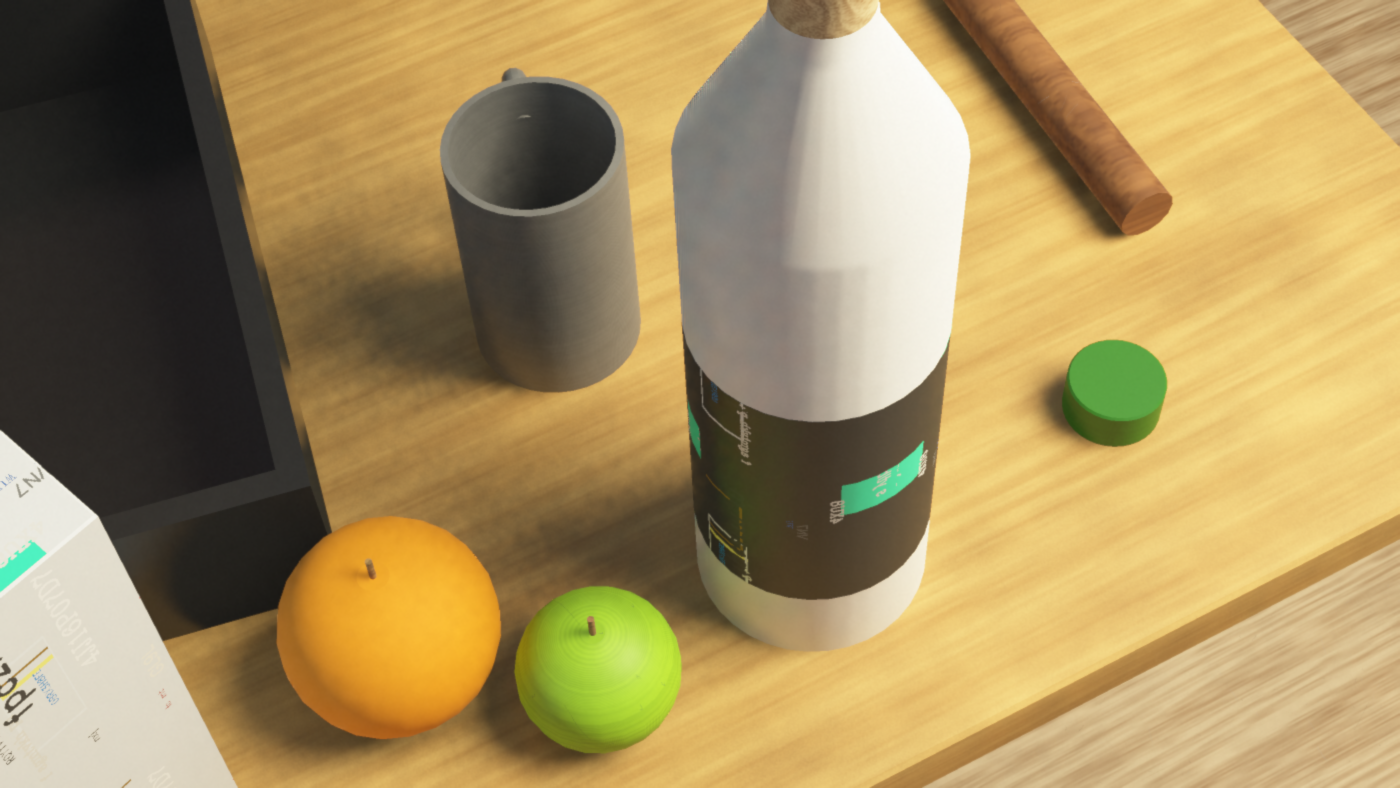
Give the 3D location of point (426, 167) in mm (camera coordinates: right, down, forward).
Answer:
(-120, -100, 930)

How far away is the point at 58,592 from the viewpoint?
1.982 ft

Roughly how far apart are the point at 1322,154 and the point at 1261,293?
0.08 m

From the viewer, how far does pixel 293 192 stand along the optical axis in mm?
925

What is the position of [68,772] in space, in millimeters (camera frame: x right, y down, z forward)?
(-197, 118, 661)

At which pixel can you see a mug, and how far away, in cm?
[550,259], 78.8 cm

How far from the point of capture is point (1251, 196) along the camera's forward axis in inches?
35.68

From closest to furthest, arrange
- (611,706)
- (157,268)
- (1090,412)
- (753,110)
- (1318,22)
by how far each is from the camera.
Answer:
(753,110) → (611,706) → (1090,412) → (157,268) → (1318,22)

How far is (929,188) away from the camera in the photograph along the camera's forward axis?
0.60 metres

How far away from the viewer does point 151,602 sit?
77.8 centimetres

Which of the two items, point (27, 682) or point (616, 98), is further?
point (616, 98)

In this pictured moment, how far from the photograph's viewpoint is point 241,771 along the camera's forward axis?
0.77 m

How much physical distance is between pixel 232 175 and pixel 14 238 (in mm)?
138

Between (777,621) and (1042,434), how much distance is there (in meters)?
0.14

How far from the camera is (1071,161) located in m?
0.91

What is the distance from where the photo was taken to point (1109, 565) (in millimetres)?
806

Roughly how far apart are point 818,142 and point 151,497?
37.2cm

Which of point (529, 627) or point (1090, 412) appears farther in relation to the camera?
point (1090, 412)
